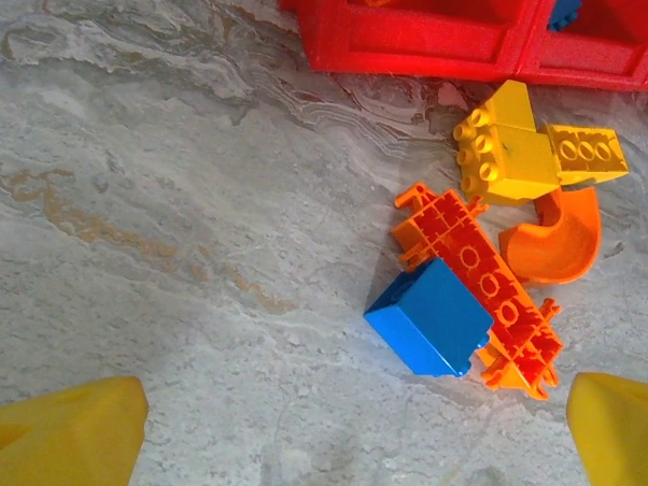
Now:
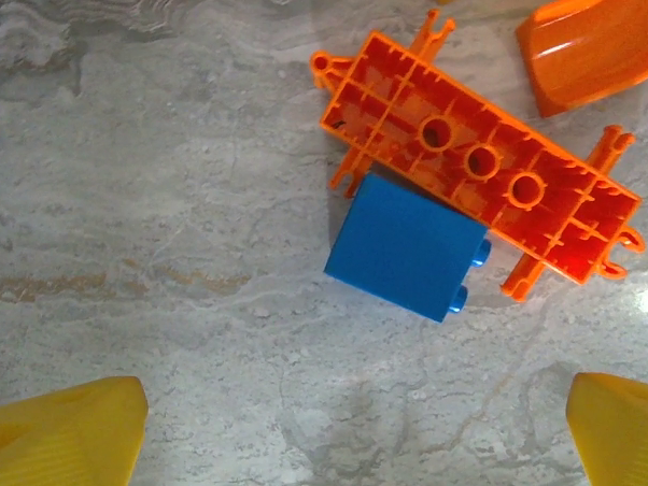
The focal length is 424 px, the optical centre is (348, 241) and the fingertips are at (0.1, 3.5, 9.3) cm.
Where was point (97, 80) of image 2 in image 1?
[254, 125]
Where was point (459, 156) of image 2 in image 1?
[478, 276]
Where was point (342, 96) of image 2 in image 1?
[426, 211]
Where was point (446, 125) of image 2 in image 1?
[474, 255]
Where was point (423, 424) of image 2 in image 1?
out of view
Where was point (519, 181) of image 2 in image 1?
[504, 306]
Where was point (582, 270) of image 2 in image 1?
[531, 378]
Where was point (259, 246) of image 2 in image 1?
[314, 287]
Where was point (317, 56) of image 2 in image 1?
[419, 184]
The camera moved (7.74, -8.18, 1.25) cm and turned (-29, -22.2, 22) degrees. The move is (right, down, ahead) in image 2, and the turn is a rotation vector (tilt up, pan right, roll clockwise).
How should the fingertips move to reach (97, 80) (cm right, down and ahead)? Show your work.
Match in image 1: (254, 125)
Lens distortion: small
With the camera's turn undone = (254, 125) rotated by (29, 22.2, -22) degrees = (321, -129)
Parallax in x = 321 - 97 = 224 px
Pixels from centre = 321 - 348 = -27 px
Depth = (focal length * move right - pixels from centre * move ahead) / parallax = (424 * 7.74 - (-27) * 1.25) / 224 = (3281.76 - (-33.75)) / 224 = 3315.51 / 224 = 14.8 cm
Right of the camera ≈ -8.9 cm
Down from the camera ≈ -5.7 cm
From the fingertips = (right, down, depth) - fingertips = (-8.9, -5.7, 14.8) - (0.1, 3.5, 9.3) = (-9.0, -9.2, 5.5) cm
If I closed now, would that point be between the fingertips? no
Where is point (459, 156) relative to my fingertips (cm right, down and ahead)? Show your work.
Match in image 1: (478, 276)
Lens distortion: small
With the camera's turn undone = (478, 276) rotated by (29, 22.2, -22) degrees = (686, -87)
Parallax in y = -87 - 156 = -243 px
Pixels from centre = -87 - 241 = -328 px
Depth = (focal length * move down - pixels from centre * move ahead) / parallax = (424 * (-8.18) - (-328) * 1.25) / (-243) = (-3468.32 - (-410)) / (-243) = -3058.32 / (-243) = 12.6 cm
Right of the camera = (x - centre x) * depth / focal length = (459 - 348) * 12.6 / 424 = 3.3 cm
Down from the camera = (y - centre y) * depth / focal length = (156 - 241) * 12.6 / 424 = -2.5 cm
From the fingertips = (right, down, depth) - fingertips = (3.3, -2.5, 12.6) - (0.1, 3.5, 9.3) = (3.2, -6.0, 3.3) cm
If I closed now, would that point be between the fingertips? no
